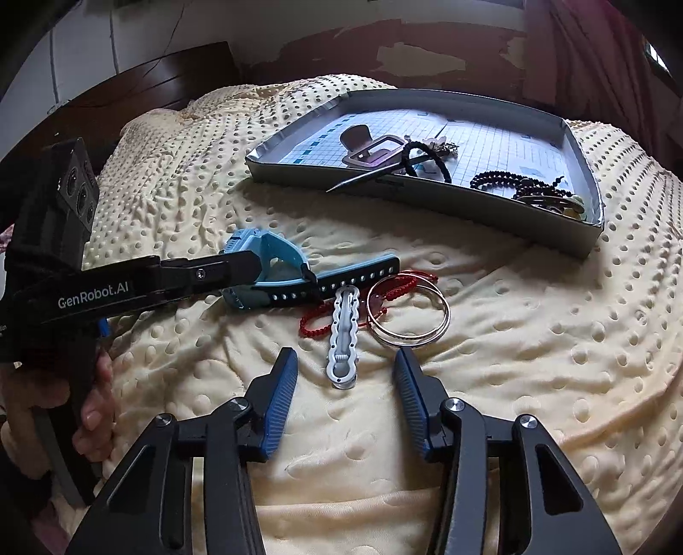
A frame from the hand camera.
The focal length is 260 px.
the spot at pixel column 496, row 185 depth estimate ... 19.0 cm
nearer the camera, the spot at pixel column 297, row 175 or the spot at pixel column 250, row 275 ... The spot at pixel column 250, row 275
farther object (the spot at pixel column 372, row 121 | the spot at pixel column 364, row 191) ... The spot at pixel column 372, row 121
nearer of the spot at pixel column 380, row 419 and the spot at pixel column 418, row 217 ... The spot at pixel column 380, row 419
